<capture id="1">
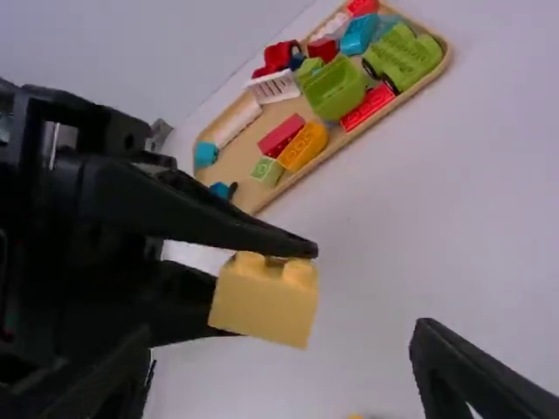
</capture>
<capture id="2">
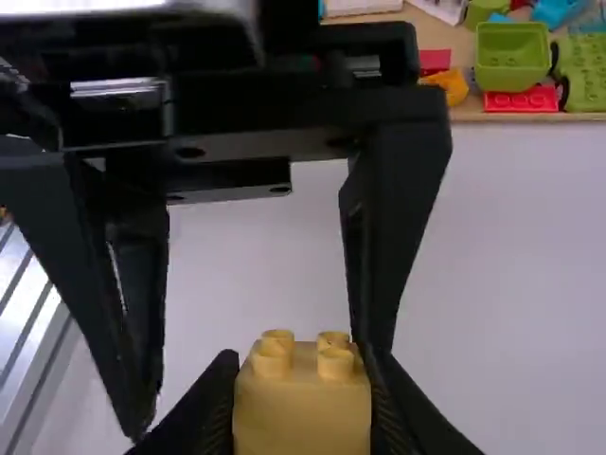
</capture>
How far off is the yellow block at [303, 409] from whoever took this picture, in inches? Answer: 3.2 inches
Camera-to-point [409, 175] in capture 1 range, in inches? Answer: 12.8 inches
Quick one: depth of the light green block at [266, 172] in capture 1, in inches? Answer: 16.6 inches
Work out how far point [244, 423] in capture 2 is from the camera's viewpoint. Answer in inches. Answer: 3.2 inches
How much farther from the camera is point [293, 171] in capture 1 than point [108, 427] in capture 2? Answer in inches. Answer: 3.7 inches
